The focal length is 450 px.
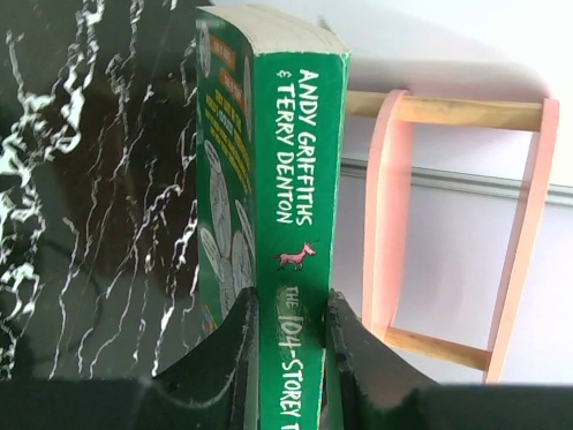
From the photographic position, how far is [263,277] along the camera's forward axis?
127mm

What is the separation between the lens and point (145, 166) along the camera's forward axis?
44.7cm

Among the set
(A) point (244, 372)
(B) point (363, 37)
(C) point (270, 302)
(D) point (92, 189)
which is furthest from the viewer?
(B) point (363, 37)

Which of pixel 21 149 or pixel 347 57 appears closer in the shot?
pixel 347 57

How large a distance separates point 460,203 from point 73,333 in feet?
2.157

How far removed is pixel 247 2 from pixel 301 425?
451 millimetres

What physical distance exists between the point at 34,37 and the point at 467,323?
0.719m

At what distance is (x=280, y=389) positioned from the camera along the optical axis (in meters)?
0.143

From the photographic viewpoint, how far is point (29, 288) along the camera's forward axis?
1.158ft

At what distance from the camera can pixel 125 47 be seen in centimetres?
40.4

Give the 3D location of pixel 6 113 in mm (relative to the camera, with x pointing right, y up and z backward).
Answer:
(-194, 70, -320)

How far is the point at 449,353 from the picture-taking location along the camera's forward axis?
639 millimetres

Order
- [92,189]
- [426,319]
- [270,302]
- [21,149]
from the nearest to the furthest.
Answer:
[270,302]
[21,149]
[92,189]
[426,319]

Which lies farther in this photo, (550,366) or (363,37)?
(550,366)

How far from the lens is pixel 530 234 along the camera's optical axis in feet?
1.462

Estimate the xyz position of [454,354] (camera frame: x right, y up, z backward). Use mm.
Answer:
(245, -203, -634)

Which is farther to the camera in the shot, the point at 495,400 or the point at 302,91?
the point at 302,91

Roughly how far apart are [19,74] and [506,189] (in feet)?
2.385

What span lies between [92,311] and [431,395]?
42.7 cm

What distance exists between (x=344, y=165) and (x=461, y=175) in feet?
0.730

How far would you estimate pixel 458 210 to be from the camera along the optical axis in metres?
0.801

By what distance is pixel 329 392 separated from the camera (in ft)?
0.358

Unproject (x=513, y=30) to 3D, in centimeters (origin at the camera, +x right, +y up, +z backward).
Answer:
(20.7, 16.8, -40.6)
